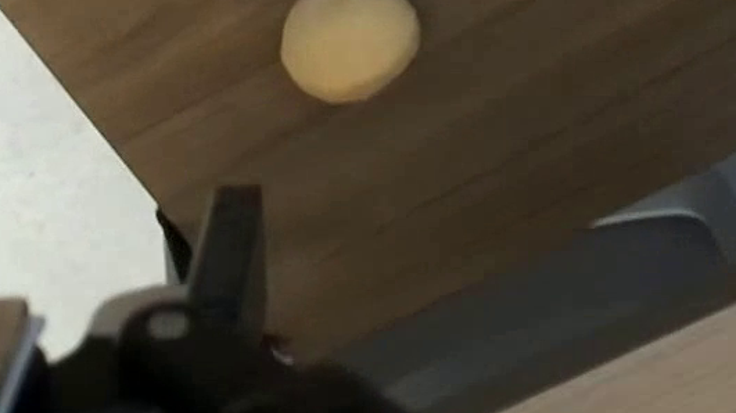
* **the tan-brown plushie @ <351, 43> depth value:** 35.8 centimetres
* **viewer distance to the raised shelf @ <707, 370>:** 32.7 centimetres
* **the spot at <323, 273> vs the spot at <168, 323> nearer:** the spot at <168, 323>
